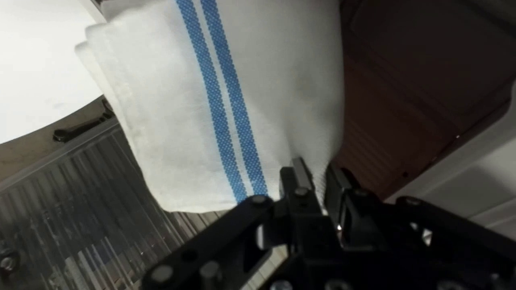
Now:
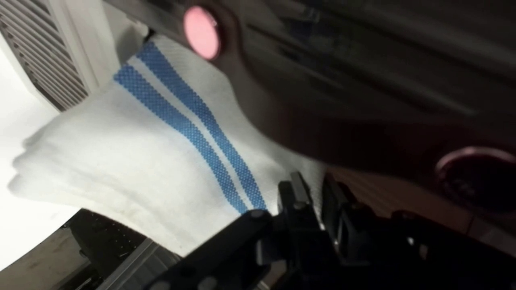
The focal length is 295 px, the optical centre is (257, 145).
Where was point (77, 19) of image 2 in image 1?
out of view
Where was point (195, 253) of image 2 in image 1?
on the gripper
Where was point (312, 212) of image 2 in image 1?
on the gripper
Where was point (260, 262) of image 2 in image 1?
on the gripper
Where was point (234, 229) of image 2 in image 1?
on the gripper
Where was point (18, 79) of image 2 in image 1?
out of view
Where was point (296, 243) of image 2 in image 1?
on the gripper
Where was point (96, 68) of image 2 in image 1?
out of view
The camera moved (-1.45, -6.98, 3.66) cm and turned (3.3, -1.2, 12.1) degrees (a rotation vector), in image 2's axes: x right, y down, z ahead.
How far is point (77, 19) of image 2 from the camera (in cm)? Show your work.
In image 1: out of view, so can't triangulate
Depth ≈ 15.4 cm
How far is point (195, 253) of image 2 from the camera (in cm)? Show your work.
In image 1: it moves with the camera, so can't triangulate
Depth ≈ 9.1 cm
